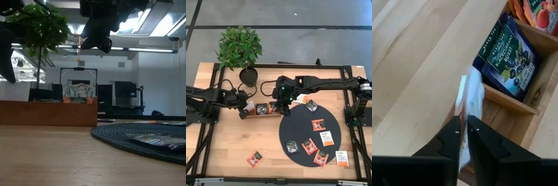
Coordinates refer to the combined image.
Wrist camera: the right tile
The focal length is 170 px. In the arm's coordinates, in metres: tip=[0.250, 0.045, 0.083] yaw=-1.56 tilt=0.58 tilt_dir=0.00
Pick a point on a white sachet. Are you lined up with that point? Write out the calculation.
White sachet: at (469, 100)
Going straight down, the gripper lands at: (451, 128)
Gap right in the picture ≈ 0.007 m
Gap up in the picture ≈ 0.015 m
Picture right, in the arm's axes = (cos(yaw), sin(yaw)) = (cos(-1.56), sin(-1.56)) = (0.011, -1.000)
Picture up, in the arm's axes = (-sin(yaw), cos(yaw)) = (1.000, 0.011)
Move = gap right · picture right + gap up · picture up = 0.007 · (0.011, -1.000) + 0.015 · (1.000, 0.011) = (0.015, -0.007) m
New position = tip + move = (0.250, 0.045) + (0.015, -0.007) = (0.265, 0.038) m
Length of the move = √(0.015² + (-0.007)²) = 0.017 m
Lined up (within 0.02 m)? 0.017 < 0.02, so yes
